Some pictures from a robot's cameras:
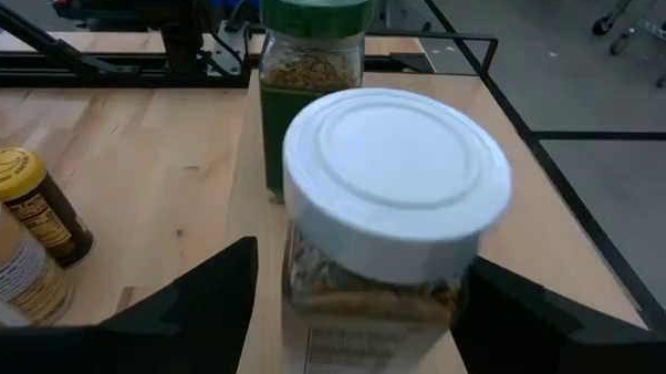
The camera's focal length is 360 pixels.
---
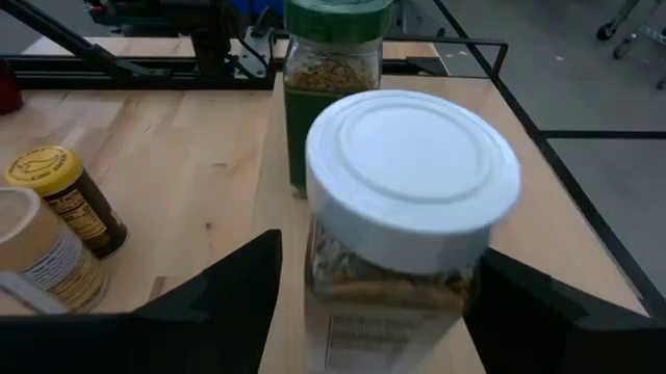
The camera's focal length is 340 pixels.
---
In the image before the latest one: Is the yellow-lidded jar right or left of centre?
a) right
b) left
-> b) left
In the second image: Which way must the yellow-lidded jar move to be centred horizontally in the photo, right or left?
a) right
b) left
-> a) right
